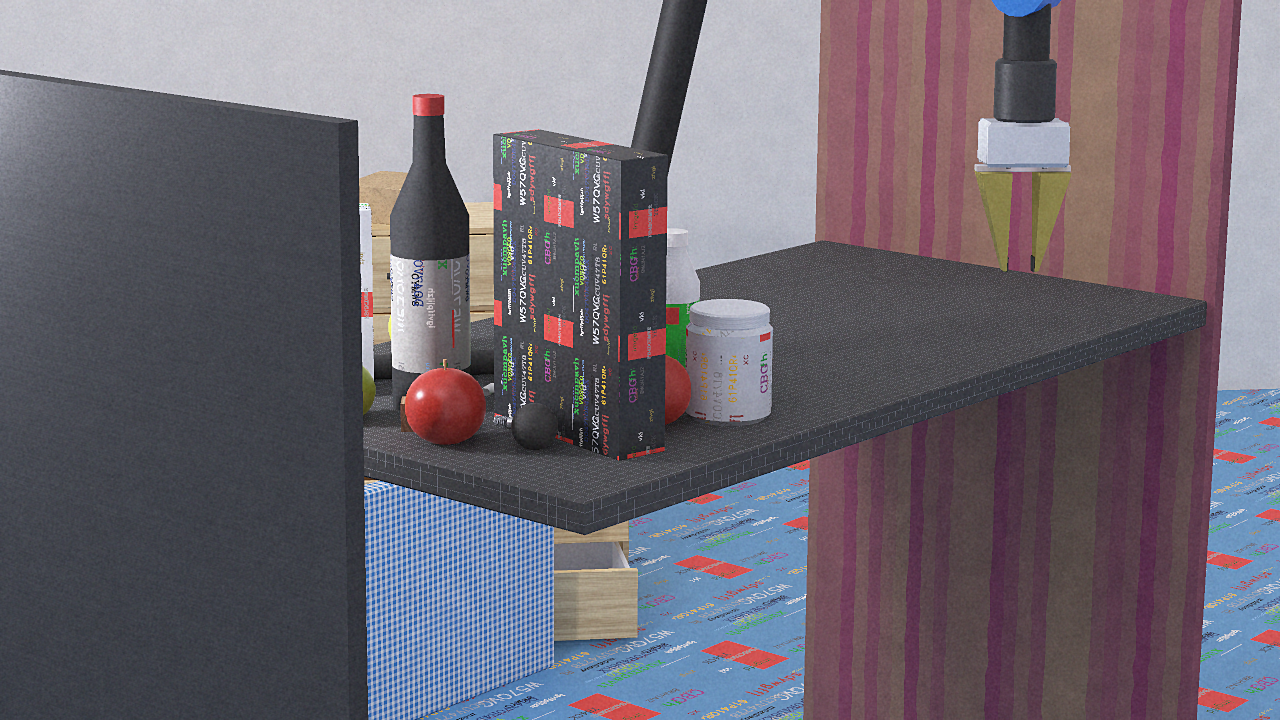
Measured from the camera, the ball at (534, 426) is 2.3 m away.
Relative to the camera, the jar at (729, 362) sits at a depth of 2.4 m.
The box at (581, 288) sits 2.3 m from the camera.
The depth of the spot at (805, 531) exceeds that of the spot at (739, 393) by 2.6 m.
